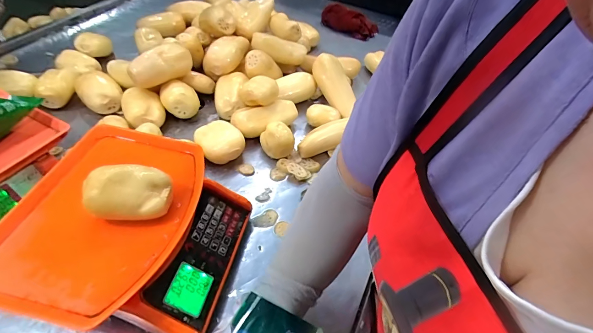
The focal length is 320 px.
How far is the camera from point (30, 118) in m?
0.550

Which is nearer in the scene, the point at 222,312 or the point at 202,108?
the point at 222,312

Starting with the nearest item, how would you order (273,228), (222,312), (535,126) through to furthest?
1. (535,126)
2. (222,312)
3. (273,228)

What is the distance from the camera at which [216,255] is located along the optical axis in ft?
1.586

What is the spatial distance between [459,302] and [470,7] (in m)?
0.190

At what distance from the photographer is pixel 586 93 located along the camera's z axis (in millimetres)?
161

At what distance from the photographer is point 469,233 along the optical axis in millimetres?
206

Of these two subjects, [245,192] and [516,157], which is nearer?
[516,157]

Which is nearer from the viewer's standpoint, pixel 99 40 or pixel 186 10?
pixel 99 40

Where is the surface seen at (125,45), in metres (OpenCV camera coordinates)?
(-0.519, -0.366, 0.967)

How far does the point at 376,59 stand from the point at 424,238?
0.863 meters

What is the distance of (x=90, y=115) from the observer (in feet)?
2.403

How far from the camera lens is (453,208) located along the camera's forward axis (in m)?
0.215

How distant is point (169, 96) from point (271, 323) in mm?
532

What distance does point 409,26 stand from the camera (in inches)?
9.81

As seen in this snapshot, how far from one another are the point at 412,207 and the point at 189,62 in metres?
0.671

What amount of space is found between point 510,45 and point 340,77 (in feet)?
2.089

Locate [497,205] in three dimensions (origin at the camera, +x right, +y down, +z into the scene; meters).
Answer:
(0.122, 0.024, 0.194)

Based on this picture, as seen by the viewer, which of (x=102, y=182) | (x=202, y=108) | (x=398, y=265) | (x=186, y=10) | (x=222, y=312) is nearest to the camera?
(x=398, y=265)

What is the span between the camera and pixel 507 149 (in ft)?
0.624

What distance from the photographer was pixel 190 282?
448 millimetres

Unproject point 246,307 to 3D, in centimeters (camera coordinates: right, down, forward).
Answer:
(-5.6, 15.9, 35.9)

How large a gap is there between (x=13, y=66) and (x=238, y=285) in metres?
0.908
